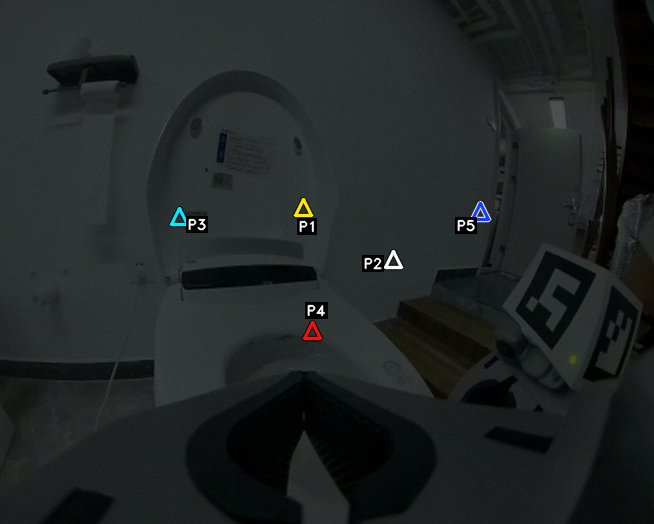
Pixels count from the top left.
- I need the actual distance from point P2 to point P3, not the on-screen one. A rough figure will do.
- 39 inches
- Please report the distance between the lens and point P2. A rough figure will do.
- 44 inches
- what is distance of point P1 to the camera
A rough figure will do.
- 21 inches
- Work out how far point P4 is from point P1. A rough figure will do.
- 13 inches
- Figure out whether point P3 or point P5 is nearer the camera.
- point P3
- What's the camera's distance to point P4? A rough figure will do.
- 15 inches
